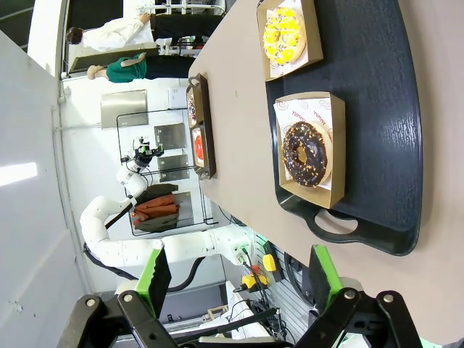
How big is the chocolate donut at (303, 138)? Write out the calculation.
Physical span ≈ 8.7 cm
Opposite edges: (305, 122), (305, 185)
Span in pixels = 185 - 122 = 63 px
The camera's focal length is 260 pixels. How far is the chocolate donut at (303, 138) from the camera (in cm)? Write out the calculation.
Depth = focal length · physical span / span in pixels = 260 · 8.7 / 63 = 35.9 cm
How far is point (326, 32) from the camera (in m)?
0.301
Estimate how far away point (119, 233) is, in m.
4.210
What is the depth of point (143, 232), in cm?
434.9
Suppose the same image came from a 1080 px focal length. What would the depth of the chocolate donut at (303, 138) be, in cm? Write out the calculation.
Depth = focal length · physical span / span in pixels = 1080 · 8.7 / 63 = 149.1 cm
